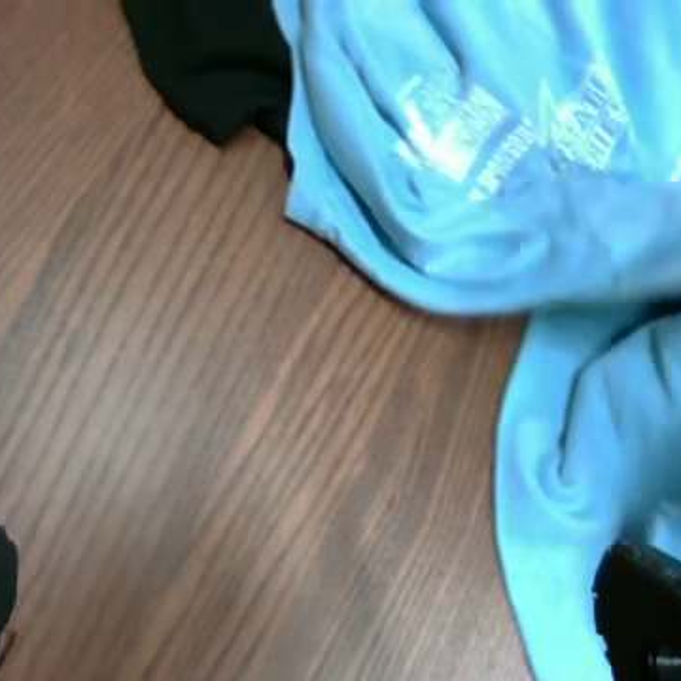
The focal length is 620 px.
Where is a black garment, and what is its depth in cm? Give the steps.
Pixel: (209, 40)
Edges: (146, 72), (290, 72)
Size in pixels = 290 - 146 = 144 px
Real size ≈ 7.1 cm
Distance = focal length × real size / size in pixels = 620 × 7.1 / 144 = 30.6 cm
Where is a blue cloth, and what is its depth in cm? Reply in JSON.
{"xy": [521, 180], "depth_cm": 33.0}
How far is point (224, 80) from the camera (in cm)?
30.0
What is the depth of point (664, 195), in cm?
29.1
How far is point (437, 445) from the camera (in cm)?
29.3
